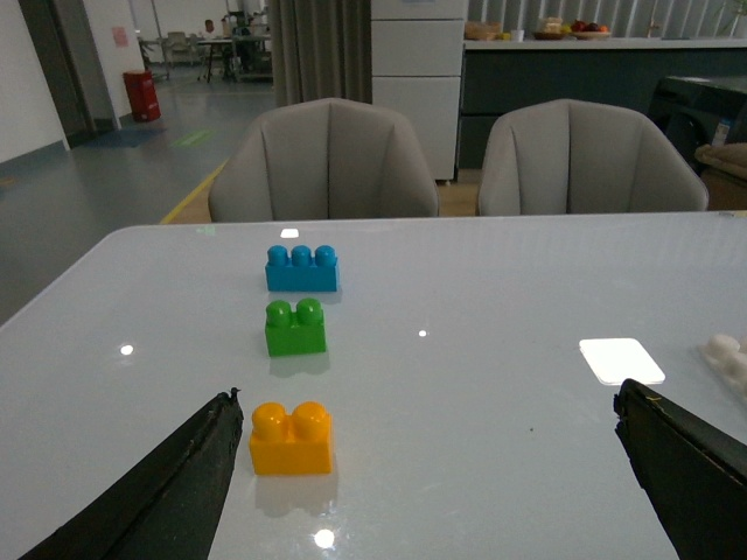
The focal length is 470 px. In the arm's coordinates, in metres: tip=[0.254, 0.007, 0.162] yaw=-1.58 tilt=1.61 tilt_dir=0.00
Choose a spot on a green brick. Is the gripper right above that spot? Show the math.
Green brick: at (294, 327)
Spot straight below the gripper: below the picture
Gap right in the picture ~ -0.086 m
Gap up in the picture ~ 0.341 m
Picture right, in the arm's axes = (cos(yaw), sin(yaw)) = (cos(-1.58), sin(-1.58)) = (-0.009, -1.000)
Picture up, in the arm's axes = (-sin(yaw), cos(yaw)) = (1.000, -0.009)
Move = gap right * picture right + gap up * picture up = -0.086 * (-0.009, -1.000) + 0.341 * (1.000, -0.009) = (0.342, 0.083) m
Target = tip + move = (0.254, 0.007) + (0.342, 0.083) = (0.596, 0.090) m
Distance to move = sqrt(0.342**2 + 0.083**2) = 0.352 m
Lined up (within 0.02 m)? 0.352 >= 0.02, so no
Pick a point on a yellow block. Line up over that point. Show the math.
Yellow block: at (292, 439)
Spot straight below the gripper: below the picture
Gap right in the picture ~ -0.066 m
Gap up in the picture ~ 0.188 m
Picture right, in the arm's axes = (cos(yaw), sin(yaw)) = (cos(-1.58), sin(-1.58)) = (-0.009, -1.000)
Picture up, in the arm's axes = (-sin(yaw), cos(yaw)) = (1.000, -0.009)
Move = gap right * picture right + gap up * picture up = -0.066 * (-0.009, -1.000) + 0.188 * (1.000, -0.009) = (0.189, 0.064) m
Target = tip + move = (0.254, 0.007) + (0.189, 0.064) = (0.443, 0.071) m
Distance to move = sqrt(0.189**2 + 0.064**2) = 0.200 m
Lined up before the move (within 0.02 m)? 0.200 >= 0.02, so no
